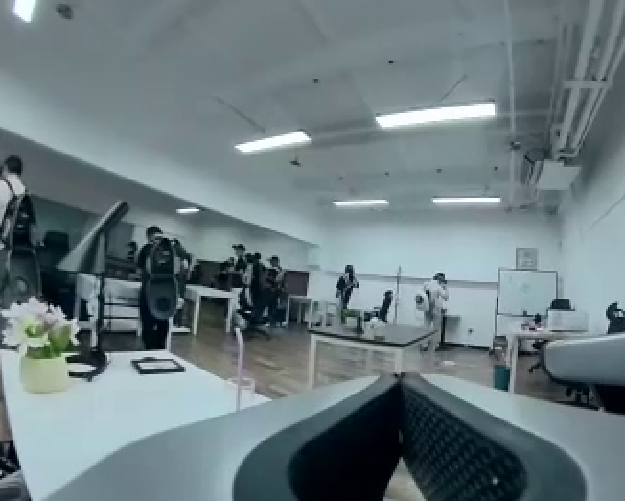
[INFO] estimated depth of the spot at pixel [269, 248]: 593.9 centimeters
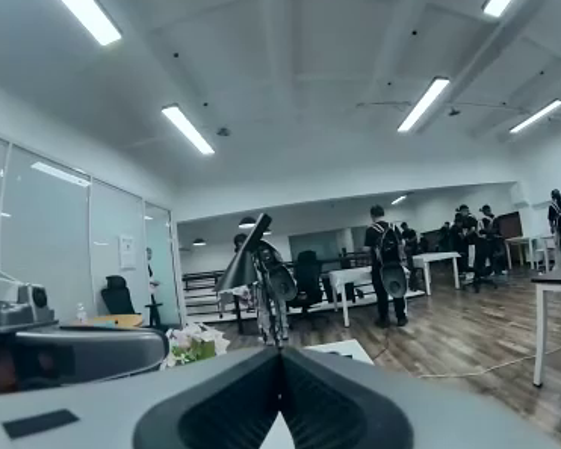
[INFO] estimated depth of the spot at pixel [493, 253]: 310.9 centimeters
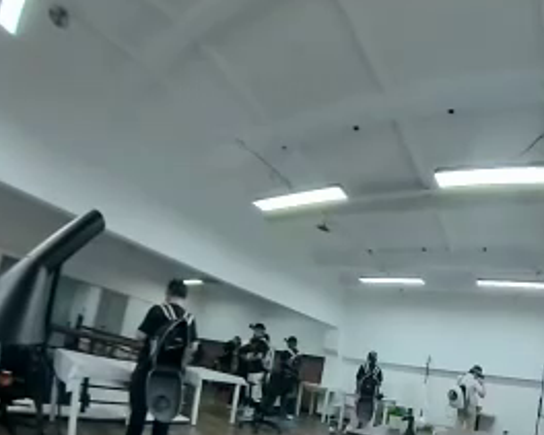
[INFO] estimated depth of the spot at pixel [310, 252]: 595.3 centimeters
